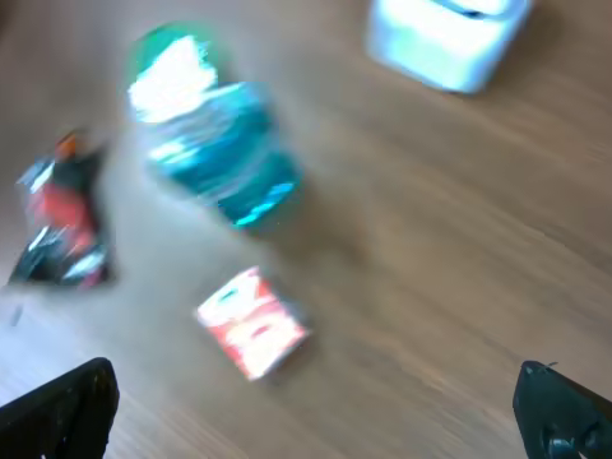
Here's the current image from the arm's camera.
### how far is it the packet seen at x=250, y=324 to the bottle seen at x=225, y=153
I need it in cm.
13.9 cm

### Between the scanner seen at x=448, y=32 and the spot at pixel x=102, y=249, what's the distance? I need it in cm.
34.3 cm

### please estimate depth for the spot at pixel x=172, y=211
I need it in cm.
37.6 cm

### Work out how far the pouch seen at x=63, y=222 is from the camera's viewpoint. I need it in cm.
36.1 cm

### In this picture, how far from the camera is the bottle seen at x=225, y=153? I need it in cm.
23.9 cm

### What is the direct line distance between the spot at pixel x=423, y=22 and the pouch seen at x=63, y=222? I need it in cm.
34.1 cm

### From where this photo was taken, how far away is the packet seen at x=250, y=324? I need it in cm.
31.6 cm

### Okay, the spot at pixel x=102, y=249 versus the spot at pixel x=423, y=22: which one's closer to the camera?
the spot at pixel x=423, y=22

